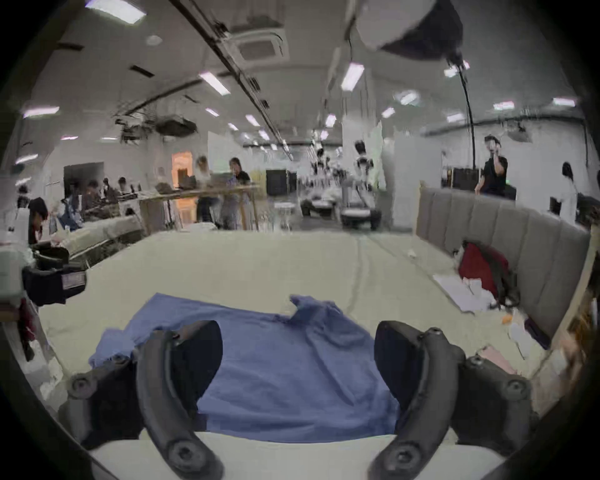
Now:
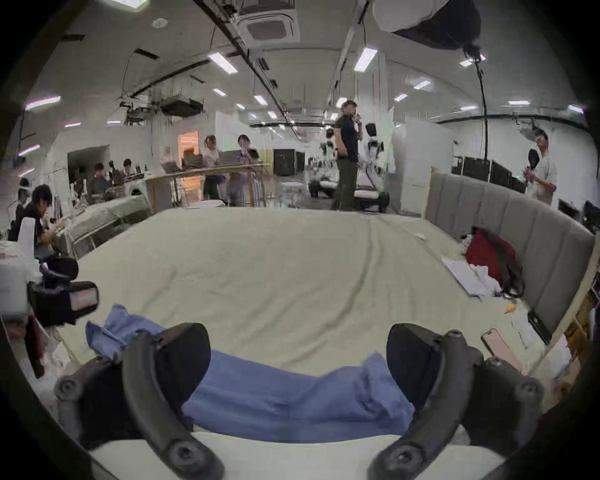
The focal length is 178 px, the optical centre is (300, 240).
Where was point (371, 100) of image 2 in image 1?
[359, 117]
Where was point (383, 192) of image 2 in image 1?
[375, 210]
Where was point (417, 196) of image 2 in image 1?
[407, 212]
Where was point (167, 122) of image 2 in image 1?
[161, 141]
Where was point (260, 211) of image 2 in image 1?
[252, 233]
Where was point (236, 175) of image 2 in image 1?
[229, 196]
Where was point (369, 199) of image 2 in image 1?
[360, 217]
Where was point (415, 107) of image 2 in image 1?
[402, 122]
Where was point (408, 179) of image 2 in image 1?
[398, 196]
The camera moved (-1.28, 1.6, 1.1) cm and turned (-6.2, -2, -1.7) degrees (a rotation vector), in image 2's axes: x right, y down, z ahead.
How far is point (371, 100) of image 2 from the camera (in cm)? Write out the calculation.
Match in image 1: (359, 117)
Lens distortion: too large to triangulate
Depth by eye ≈ 432.5 cm
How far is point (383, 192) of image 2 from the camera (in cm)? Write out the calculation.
Match in image 1: (375, 210)
Lens distortion: too large to triangulate
Depth by eye ≈ 279.0 cm
